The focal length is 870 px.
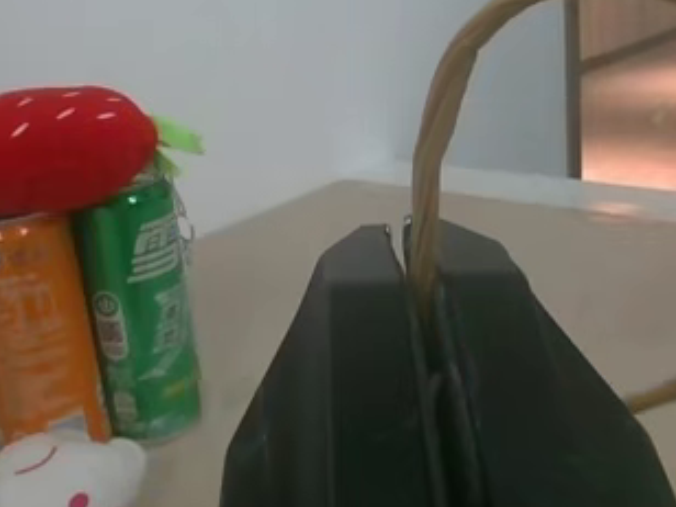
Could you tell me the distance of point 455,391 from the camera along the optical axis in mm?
67

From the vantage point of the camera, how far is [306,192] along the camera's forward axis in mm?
886

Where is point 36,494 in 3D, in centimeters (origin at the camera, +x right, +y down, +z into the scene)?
(-12.7, 10.2, 36.9)

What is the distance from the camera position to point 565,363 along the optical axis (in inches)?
2.72

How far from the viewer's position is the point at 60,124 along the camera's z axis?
39.6 centimetres

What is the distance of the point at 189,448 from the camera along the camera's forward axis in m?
0.46

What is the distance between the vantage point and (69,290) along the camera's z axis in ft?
1.40

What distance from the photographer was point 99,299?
17.47 inches

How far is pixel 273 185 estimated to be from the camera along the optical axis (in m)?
0.85

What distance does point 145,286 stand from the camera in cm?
44.6
